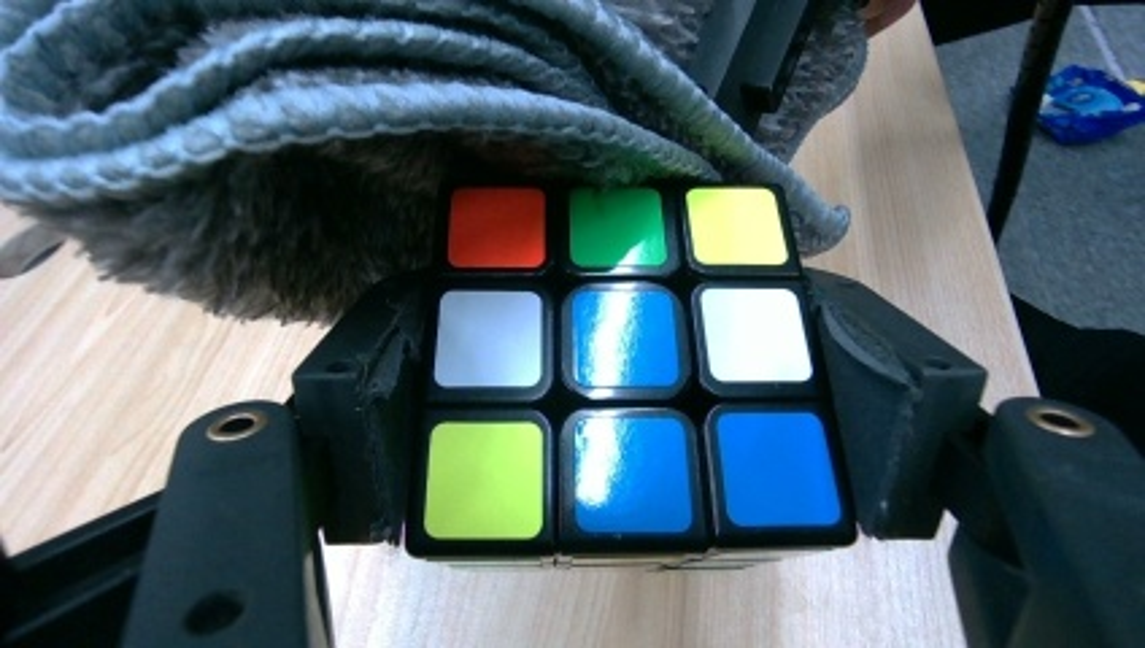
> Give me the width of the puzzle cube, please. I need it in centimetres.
About 5.9 centimeters
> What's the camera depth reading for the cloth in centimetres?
About 7.3 centimeters
